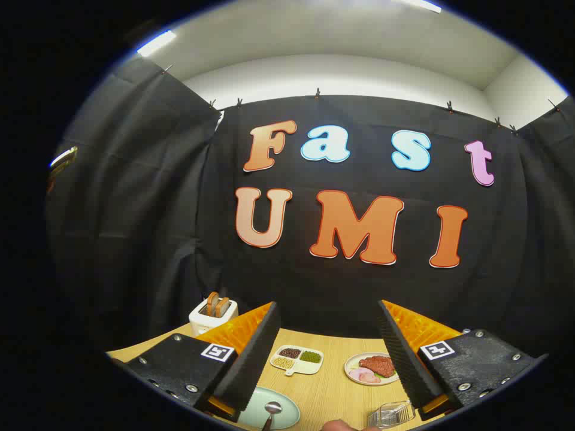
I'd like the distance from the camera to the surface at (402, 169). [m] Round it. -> Around 0.73 meters.
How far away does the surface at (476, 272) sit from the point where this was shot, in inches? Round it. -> Around 21 inches.
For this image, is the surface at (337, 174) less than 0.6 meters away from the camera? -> no
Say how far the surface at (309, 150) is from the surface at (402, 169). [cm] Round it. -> About 45 centimeters apart.
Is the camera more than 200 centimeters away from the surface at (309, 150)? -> no
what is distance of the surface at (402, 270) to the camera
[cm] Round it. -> Roughly 68 centimeters from the viewpoint.
